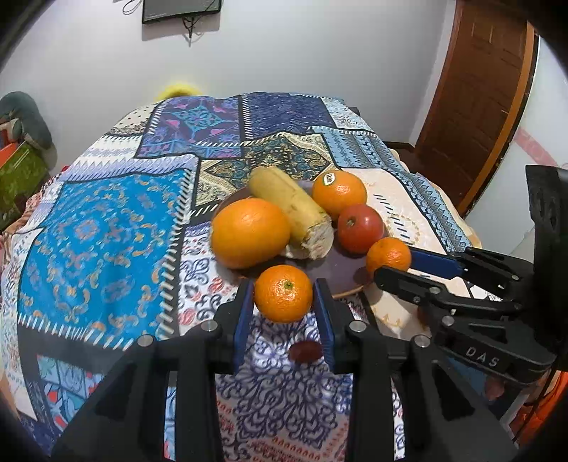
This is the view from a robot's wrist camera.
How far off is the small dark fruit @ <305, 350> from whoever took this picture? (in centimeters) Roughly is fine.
Depth: 15 centimeters.
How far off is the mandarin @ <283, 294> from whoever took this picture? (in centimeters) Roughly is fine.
Depth: 11 centimeters.
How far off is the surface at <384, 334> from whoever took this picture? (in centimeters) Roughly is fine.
Depth: 17 centimeters.
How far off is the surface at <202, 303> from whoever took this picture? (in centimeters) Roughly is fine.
Depth: 17 centimeters.
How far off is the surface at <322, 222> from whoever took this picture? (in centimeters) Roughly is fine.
Depth: 18 centimeters.
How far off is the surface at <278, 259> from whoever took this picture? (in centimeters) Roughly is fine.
Depth: 20 centimeters.
